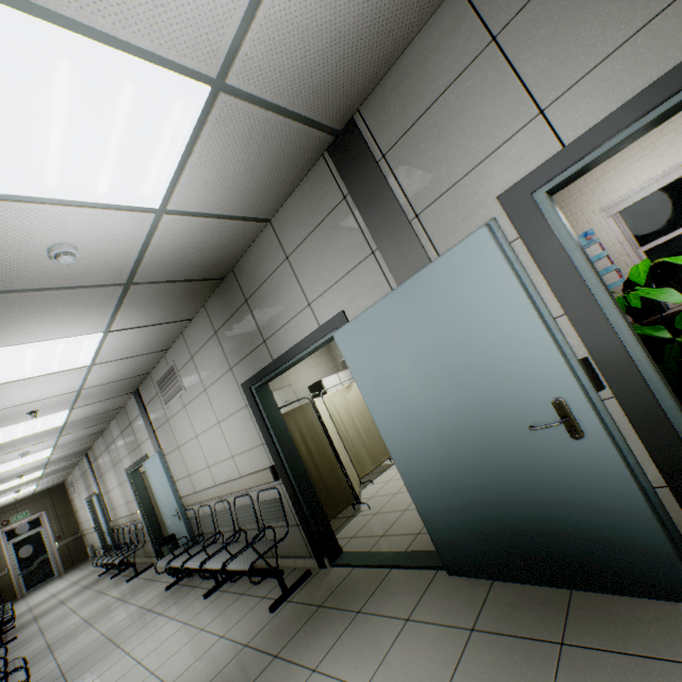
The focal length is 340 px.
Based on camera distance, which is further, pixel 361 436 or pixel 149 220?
pixel 361 436

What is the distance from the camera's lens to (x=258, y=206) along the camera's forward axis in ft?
9.43

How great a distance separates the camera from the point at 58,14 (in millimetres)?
1278

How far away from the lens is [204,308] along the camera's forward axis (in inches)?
168

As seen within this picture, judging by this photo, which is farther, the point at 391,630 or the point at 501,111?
the point at 391,630

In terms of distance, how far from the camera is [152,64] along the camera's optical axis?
1.57 m

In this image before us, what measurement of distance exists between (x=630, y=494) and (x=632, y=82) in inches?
74.4

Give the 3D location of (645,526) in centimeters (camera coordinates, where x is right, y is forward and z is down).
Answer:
(144, 162, 88)

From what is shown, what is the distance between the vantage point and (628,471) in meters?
1.61

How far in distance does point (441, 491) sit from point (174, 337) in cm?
400

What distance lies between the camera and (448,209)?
2131mm

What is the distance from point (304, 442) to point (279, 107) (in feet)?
12.7

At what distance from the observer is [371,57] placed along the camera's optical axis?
2031mm

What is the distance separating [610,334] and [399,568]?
254 cm

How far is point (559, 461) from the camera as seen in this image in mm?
1815

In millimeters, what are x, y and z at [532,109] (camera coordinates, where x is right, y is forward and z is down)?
(989, 1763, -1198)

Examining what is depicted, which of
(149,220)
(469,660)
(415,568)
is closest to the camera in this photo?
(469,660)

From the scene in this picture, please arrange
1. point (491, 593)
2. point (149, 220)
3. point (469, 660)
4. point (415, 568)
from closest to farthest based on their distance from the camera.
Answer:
point (469, 660) < point (491, 593) < point (149, 220) < point (415, 568)

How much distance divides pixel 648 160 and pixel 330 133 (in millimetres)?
5411

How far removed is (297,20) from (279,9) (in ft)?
0.37

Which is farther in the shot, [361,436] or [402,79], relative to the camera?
[361,436]

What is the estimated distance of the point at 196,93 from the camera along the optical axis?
1767 mm

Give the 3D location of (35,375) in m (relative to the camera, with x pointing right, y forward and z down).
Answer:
(-3.53, 3.94, 0.40)
